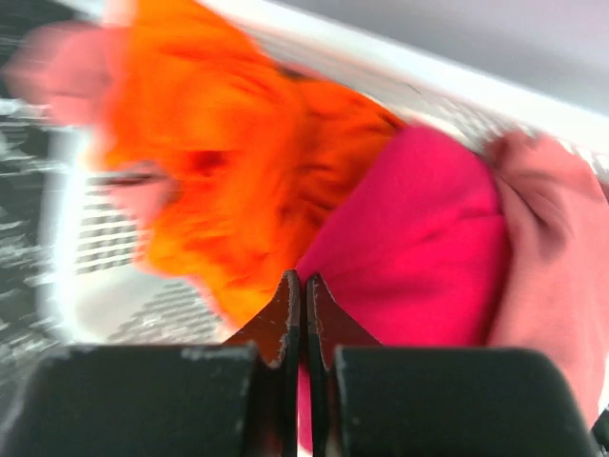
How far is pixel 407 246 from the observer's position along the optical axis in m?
0.165

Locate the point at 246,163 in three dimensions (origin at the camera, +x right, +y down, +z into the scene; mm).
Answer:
(-37, -42, 224)

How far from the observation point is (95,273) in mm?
285

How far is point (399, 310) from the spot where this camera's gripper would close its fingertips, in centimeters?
4.4

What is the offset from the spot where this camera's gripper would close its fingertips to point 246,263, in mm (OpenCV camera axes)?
(-41, 2, 108)

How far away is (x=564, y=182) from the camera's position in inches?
7.31

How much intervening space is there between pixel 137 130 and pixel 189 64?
5.0cm

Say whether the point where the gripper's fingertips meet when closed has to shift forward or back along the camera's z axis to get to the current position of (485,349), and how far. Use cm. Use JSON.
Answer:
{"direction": "back", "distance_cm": 11.5}

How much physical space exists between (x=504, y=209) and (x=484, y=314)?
0.053 meters

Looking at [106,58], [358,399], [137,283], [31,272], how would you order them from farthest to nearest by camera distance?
1. [31,272]
2. [137,283]
3. [106,58]
4. [358,399]

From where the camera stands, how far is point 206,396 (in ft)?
0.103

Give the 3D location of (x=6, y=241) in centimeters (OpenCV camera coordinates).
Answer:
(-34.5, 1.0, 42.0)

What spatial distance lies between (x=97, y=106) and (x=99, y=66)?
0.022m

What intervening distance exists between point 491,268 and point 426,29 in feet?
0.478

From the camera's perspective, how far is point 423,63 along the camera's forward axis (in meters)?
0.184

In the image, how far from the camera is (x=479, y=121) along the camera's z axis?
0.653 ft

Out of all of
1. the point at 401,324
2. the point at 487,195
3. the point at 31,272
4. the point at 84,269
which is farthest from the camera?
the point at 31,272

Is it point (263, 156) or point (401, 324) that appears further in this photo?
point (263, 156)

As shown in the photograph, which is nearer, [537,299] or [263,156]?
[537,299]

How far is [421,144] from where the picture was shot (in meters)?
0.182

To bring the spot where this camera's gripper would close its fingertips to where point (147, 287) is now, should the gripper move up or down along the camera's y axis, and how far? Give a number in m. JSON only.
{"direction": "down", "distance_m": 0.028}

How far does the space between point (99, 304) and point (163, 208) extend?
3.90 inches

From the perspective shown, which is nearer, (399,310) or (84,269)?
(399,310)

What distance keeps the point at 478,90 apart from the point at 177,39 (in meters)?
0.161

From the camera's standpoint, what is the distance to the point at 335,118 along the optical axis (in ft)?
0.714

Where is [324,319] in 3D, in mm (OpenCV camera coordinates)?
(4, 22, 96)

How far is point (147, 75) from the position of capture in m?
0.207
